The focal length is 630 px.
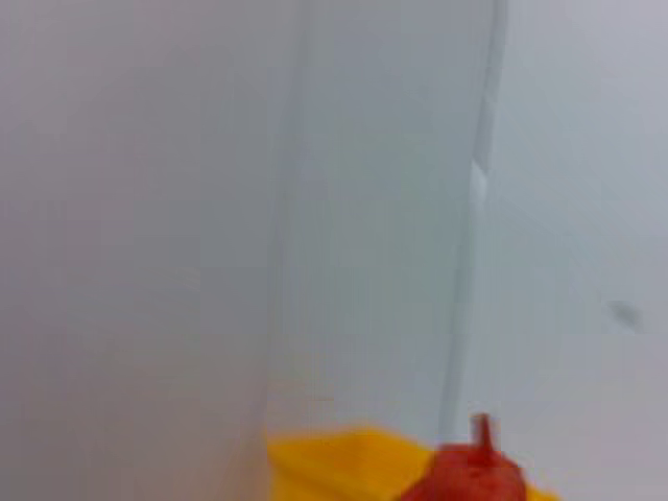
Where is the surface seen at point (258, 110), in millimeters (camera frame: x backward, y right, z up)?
(-501, -54, 113)

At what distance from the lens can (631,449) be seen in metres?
0.76

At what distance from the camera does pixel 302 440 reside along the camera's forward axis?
1.709ft

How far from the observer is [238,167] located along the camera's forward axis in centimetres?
49.1

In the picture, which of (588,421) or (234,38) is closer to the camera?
(234,38)

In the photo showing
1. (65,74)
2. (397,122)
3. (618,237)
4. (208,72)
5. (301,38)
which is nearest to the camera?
(65,74)

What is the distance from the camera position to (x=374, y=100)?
2.050ft

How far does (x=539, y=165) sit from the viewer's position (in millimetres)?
820

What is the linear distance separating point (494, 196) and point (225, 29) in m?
0.49

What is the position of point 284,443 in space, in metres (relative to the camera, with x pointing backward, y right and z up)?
(-0.505, -0.034, -0.150)

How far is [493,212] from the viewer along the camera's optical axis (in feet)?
2.78

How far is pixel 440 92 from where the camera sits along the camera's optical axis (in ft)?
2.40

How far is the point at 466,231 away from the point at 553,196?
0.12 m

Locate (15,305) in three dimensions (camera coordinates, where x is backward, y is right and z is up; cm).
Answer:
(-36.9, -17.9, -3.0)

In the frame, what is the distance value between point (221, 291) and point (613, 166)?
53.1 centimetres

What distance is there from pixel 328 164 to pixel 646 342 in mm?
451

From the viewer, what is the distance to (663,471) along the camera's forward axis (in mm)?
736

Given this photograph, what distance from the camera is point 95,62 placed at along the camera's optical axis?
15.35 inches

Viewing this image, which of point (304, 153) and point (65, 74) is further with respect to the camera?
point (304, 153)

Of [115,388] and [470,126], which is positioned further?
[470,126]

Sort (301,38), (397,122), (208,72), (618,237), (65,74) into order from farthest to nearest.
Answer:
(618,237) > (397,122) > (301,38) > (208,72) > (65,74)

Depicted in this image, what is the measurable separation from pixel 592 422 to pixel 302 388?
0.40 metres

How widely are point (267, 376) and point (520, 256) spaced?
42.8cm
